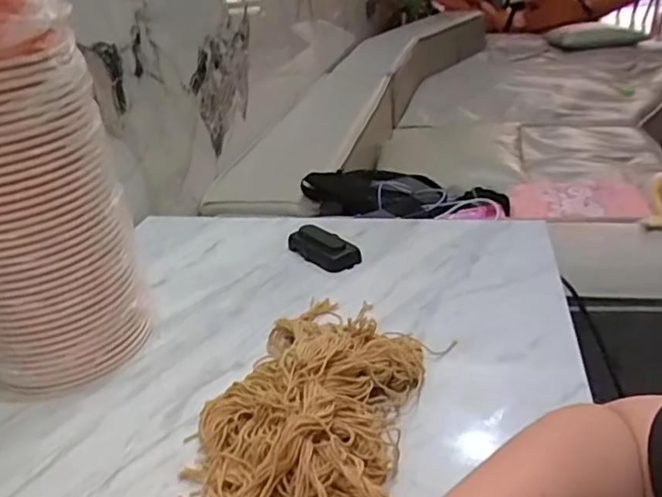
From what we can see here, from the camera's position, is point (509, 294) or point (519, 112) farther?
point (519, 112)

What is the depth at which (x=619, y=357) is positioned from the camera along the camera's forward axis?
74.1 cm

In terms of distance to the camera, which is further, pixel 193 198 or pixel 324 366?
pixel 193 198

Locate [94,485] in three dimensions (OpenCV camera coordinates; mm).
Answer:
(-187, 187, 445)

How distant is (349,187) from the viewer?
104.3 cm

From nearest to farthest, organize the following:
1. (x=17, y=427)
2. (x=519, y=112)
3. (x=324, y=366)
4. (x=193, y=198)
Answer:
1. (x=324, y=366)
2. (x=17, y=427)
3. (x=193, y=198)
4. (x=519, y=112)

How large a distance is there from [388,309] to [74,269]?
31.7 cm

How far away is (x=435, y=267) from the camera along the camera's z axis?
0.69 metres

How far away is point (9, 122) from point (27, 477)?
28.3 cm

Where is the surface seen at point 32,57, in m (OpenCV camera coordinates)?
(-0.235, -0.150, 0.442)

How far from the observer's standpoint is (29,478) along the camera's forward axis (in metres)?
0.45

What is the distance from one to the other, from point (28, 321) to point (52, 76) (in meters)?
0.22

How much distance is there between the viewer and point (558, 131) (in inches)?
75.54

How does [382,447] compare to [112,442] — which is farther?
[112,442]

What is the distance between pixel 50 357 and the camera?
1.736 ft

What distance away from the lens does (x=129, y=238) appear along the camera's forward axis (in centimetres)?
59.5

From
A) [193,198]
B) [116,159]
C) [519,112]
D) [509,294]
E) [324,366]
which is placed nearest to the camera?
[324,366]

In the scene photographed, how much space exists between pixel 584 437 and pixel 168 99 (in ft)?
2.95

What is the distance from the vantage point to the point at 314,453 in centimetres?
38.5

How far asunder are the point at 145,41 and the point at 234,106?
0.35 m

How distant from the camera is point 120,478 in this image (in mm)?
448

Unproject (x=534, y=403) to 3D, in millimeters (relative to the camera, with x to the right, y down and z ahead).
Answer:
(174, 133, 489)

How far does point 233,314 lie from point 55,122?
0.903 feet
